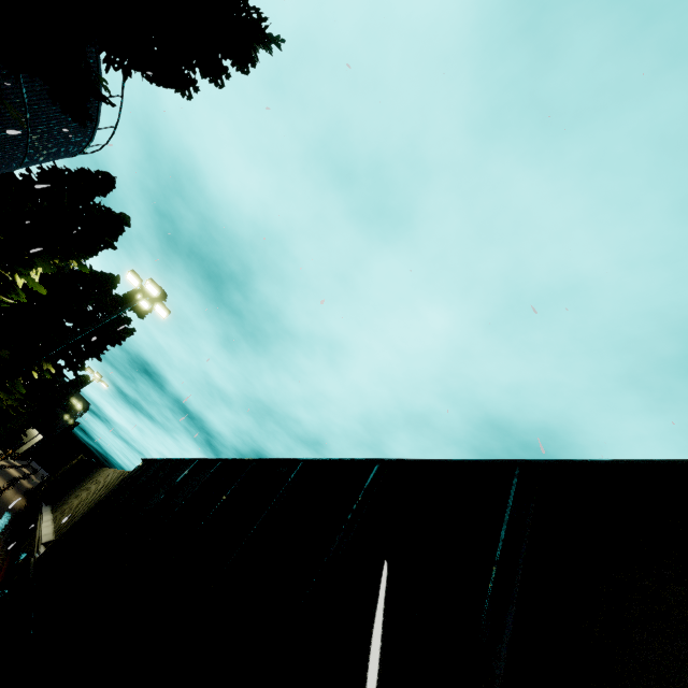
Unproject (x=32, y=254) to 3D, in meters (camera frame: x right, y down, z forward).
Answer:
(-10.44, -3.01, 11.54)

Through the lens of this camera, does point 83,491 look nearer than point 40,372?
Yes

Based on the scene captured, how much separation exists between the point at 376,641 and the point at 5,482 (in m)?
43.1

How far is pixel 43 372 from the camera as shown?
26797mm

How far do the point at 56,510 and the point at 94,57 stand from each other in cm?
1887

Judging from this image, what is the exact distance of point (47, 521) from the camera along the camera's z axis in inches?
499

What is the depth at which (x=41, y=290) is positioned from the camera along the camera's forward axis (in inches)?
486

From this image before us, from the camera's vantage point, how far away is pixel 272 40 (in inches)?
429

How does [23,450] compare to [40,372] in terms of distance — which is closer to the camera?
[40,372]

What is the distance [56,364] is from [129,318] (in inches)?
379

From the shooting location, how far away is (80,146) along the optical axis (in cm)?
1777

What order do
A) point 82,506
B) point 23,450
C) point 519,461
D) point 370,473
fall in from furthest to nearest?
point 23,450 > point 82,506 > point 370,473 > point 519,461

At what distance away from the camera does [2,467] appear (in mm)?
37781

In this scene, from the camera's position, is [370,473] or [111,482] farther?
[111,482]

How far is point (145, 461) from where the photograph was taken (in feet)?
31.3

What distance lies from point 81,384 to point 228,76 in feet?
205

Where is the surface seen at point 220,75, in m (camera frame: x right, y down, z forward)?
(-3.53, -7.69, 9.87)

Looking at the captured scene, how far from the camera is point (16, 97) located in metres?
13.0

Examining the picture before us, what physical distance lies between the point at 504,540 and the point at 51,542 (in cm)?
1294

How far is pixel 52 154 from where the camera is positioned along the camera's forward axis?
17.0 m

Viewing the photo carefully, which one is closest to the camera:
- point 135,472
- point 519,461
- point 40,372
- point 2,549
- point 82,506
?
point 519,461

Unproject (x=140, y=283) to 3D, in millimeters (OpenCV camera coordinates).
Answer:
(-9239, -2755, 15602)

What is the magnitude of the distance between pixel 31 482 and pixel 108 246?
5912 centimetres
